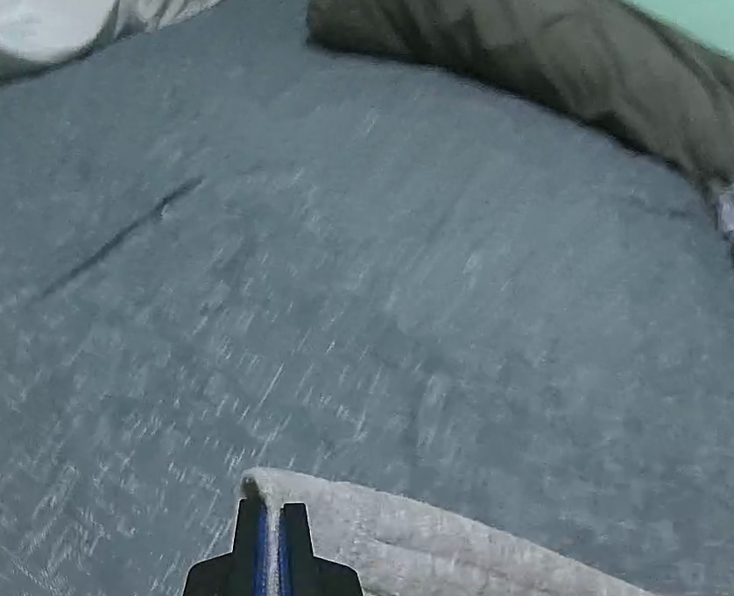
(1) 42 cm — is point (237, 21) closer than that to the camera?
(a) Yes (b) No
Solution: b
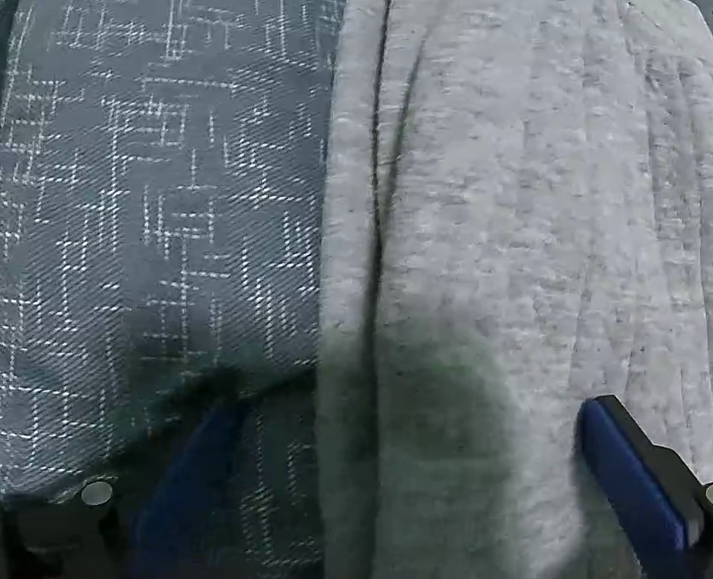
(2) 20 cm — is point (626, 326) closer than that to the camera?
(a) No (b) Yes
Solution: b
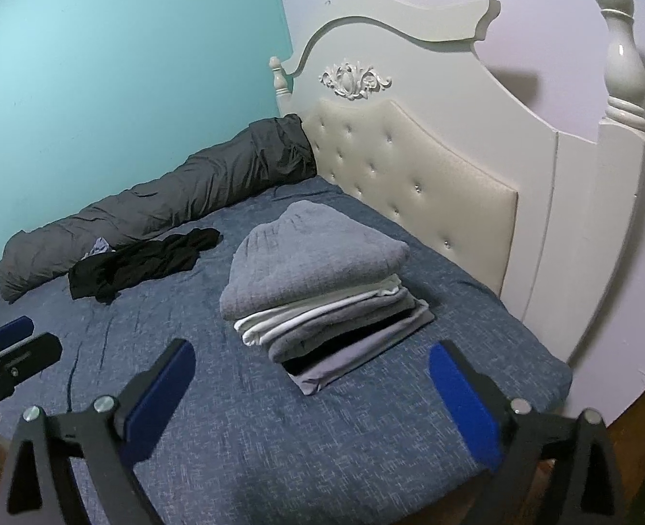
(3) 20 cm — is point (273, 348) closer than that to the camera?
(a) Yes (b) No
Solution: b
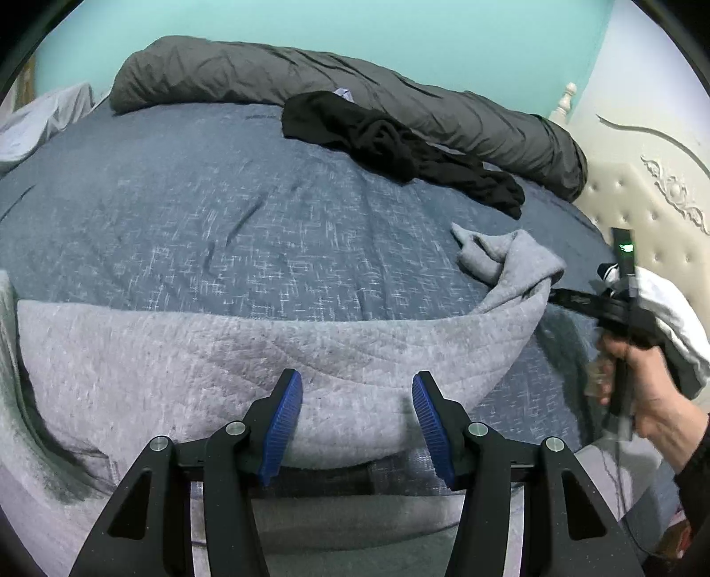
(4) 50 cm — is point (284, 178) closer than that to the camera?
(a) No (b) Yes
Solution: b
